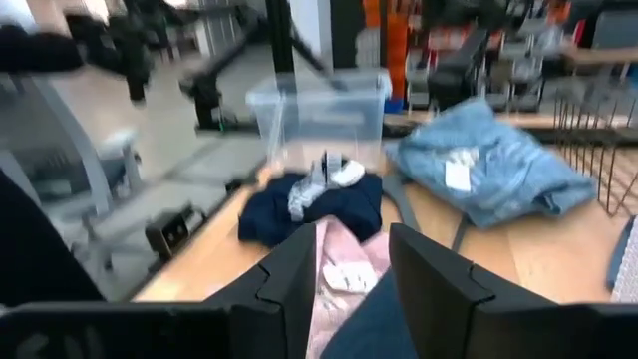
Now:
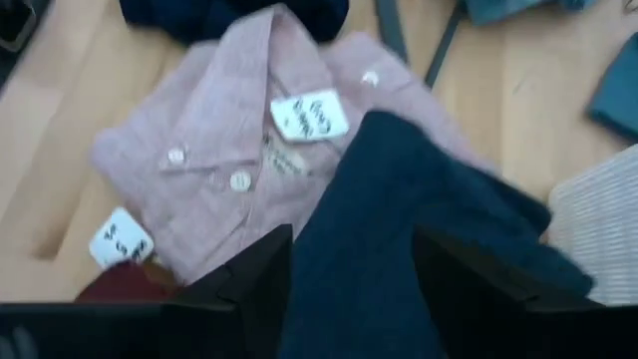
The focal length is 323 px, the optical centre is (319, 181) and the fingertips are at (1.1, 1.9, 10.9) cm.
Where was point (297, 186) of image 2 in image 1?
[339, 318]
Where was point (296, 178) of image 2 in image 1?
[339, 313]
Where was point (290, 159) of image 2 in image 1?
[335, 302]
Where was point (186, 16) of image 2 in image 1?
[275, 234]
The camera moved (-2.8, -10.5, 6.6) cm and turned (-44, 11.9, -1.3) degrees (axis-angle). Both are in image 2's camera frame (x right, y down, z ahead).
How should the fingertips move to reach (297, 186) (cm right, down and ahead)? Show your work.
Match in image 1: (339, 318)
Lens distortion: small
Without the rotation = (339, 318) rotated by (44, -11.9, 1.3) degrees = (268, 56)
Disparity in y = 56 - 186 = -130 px
Pixels from centre = 56 - 181 = -125 px
Depth = (focal length * move down - pixels from centre * move ahead) / disparity = (323 * (-10.5) - (-125) * 6.6) / (-130) = (-3391.5 - (-825)) / (-130) = -2566.5 / (-130) = 19.7 cm
Right of the camera = (x - centre x) * depth / focal length = (297 - 319) * 19.7 / 323 = -1.3 cm
Down from the camera = (y - centre y) * depth / focal length = (186 - 181) * 19.7 / 323 = 0.3 cm
Offset = (right, down, depth) - fingertips = (-1.3, 0.3, 19.7) - (1.1, 1.9, 10.9) = (-2.4, -1.6, 8.8) cm
Would closing now pinch that exact spot? no
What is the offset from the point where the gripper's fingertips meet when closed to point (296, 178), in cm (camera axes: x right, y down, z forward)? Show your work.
Match in image 1: (339, 313)
Lens distortion: small
Without the rotation = (339, 313) rotated by (44, -11.9, 1.3) degrees = (268, 51)
Disparity in y = 51 - 178 = -127 px
Pixels from centre = 51 - 181 = -130 px
Depth = (focal length * move down - pixels from centre * move ahead) / disparity = (323 * (-10.5) - (-130) * 6.6) / (-127) = (-3391.5 - (-858)) / (-127) = -2533.5 / (-127) = 19.9 cm
Right of the camera = (x - centre x) * depth / focal length = (296 - 319) * 19.9 / 323 = -1.4 cm
Down from the camera = (y - centre y) * depth / focal length = (178 - 181) * 19.9 / 323 = -0.2 cm
Offset = (right, down, depth) - fingertips = (-1.4, -0.2, 19.9) - (1.1, 1.9, 10.9) = (-2.5, -2.1, 9.0) cm
Would closing now pinch that exact spot? no
